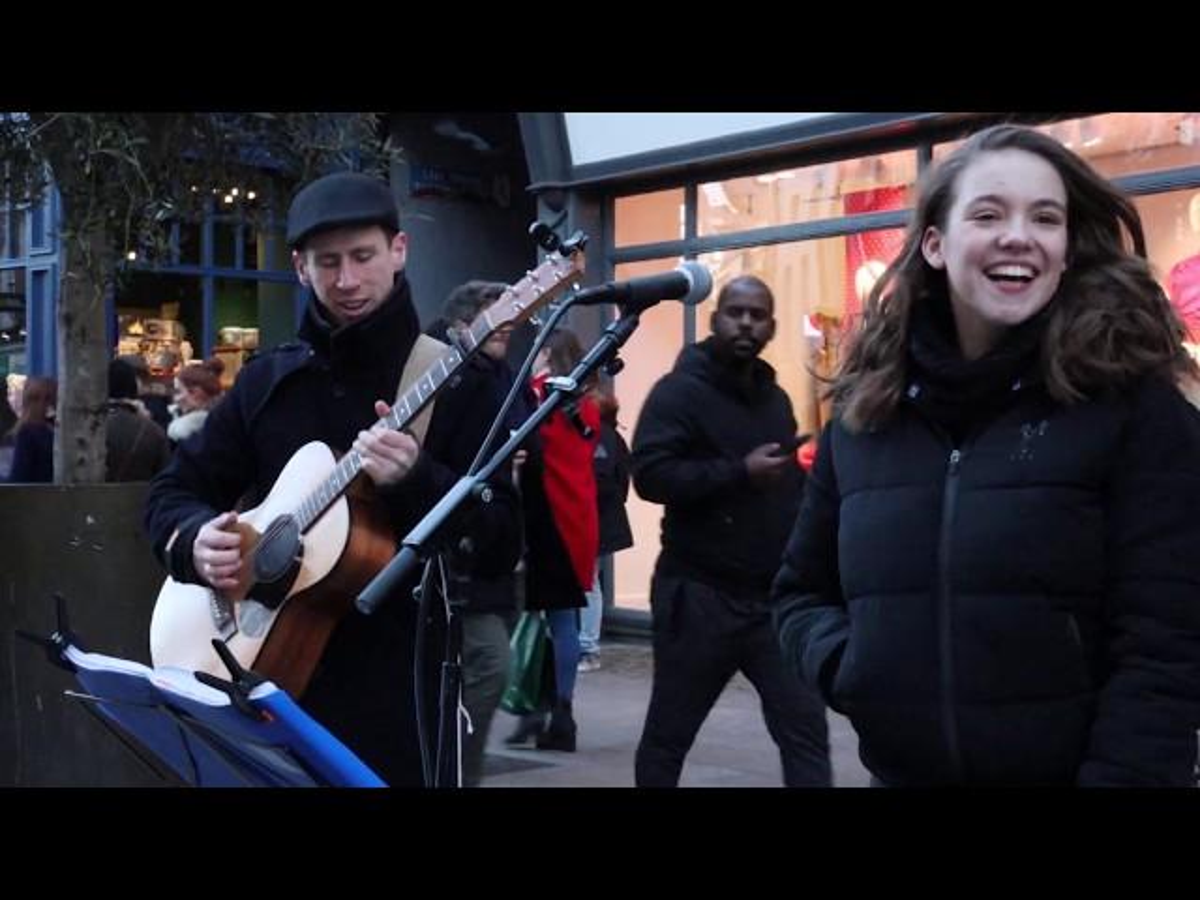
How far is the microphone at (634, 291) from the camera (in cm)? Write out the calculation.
Opposite edges: (572, 299), (713, 281)
Physical size parallel to the image plane ≈ 29.9 cm
Size in the image = sqrt((713 - 572)^2 + (299 - 281)^2) = 142 px
Focal length ≈ 1470 px
Depth = focal length * physical size / size in the image = 1470 * 29.9 / 142 = 309.5 cm
